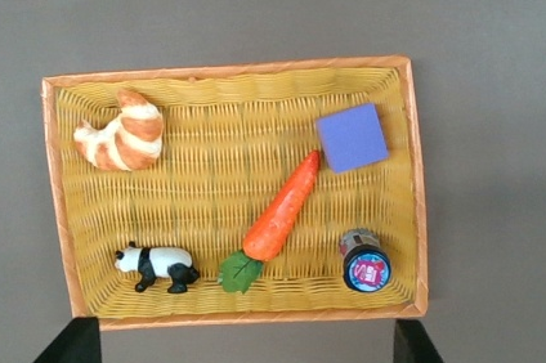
the basket near x=238, y=119 length - 40 cm
the croissant near x=129, y=142 distance from lens - 55 cm
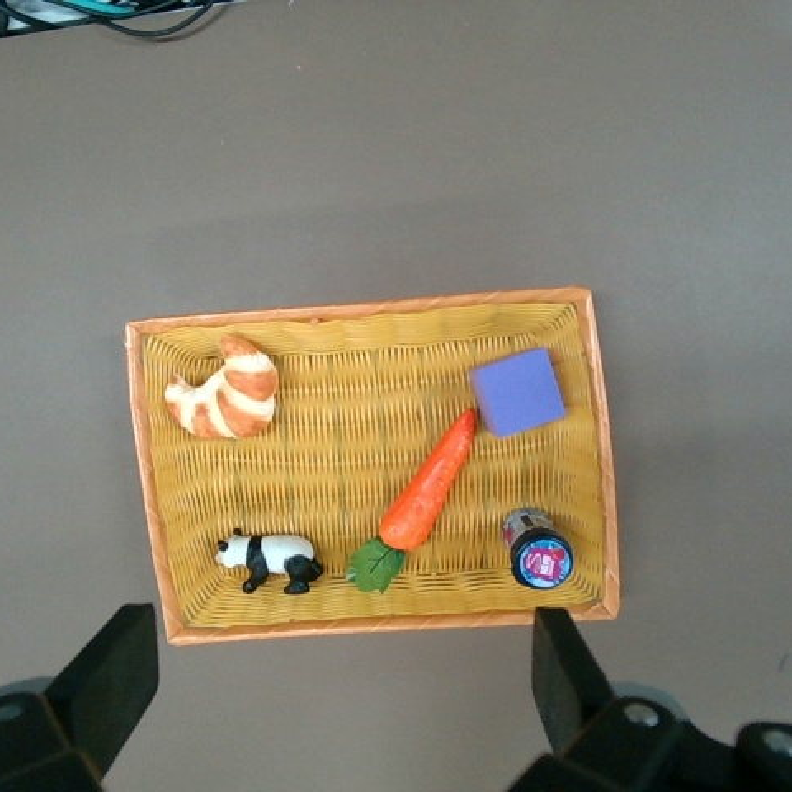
the basket near x=373, y=372 distance from lens - 60 cm
